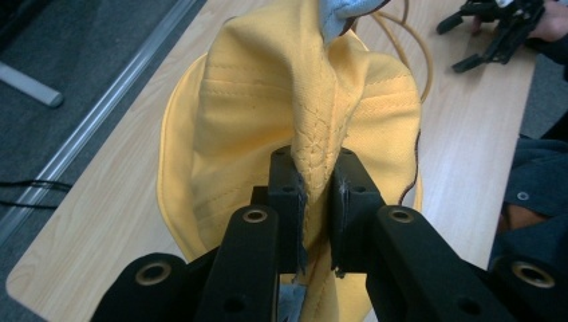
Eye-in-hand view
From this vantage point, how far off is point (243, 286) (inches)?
2.0 inches
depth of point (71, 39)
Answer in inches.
55.2 inches
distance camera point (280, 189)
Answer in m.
0.081 meters
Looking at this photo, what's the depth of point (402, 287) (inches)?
2.2 inches
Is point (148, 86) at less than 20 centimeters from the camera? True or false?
false
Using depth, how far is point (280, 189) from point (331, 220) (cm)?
2.1 centimeters
